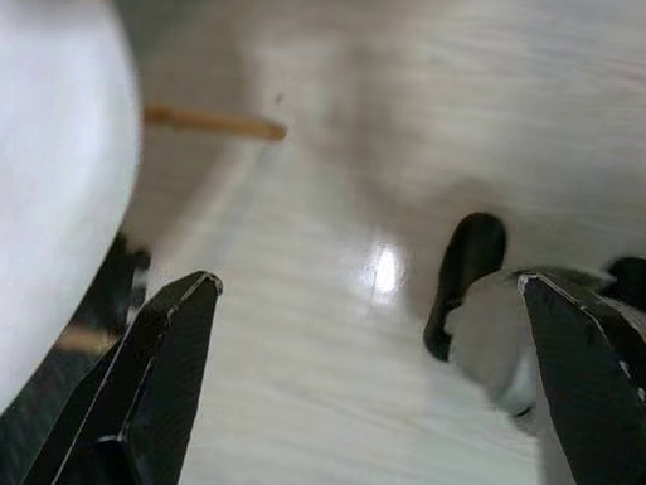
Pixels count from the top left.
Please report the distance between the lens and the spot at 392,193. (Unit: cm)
about 61.8 cm

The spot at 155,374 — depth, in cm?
about 7.8 cm

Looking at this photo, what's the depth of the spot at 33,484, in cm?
about 6.6 cm

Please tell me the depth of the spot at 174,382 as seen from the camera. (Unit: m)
about 0.085 m

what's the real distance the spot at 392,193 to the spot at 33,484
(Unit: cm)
about 57.2 cm

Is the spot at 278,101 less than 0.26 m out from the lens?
no

